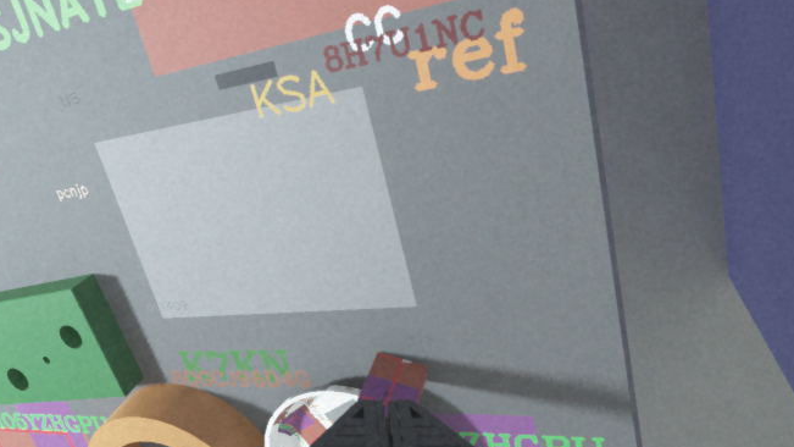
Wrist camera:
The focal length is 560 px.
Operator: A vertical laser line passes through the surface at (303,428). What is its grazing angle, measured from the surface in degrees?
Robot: ~90°.
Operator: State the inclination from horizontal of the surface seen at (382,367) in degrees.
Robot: ~90°.
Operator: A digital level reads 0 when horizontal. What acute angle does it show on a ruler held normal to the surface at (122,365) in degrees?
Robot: ~0°.
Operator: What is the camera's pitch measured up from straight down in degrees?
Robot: ~29°.
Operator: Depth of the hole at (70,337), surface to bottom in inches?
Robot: ~0.3 in.
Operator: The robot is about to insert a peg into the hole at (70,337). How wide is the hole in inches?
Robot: ~0.5 in.
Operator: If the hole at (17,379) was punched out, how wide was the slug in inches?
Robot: ~0.6 in.
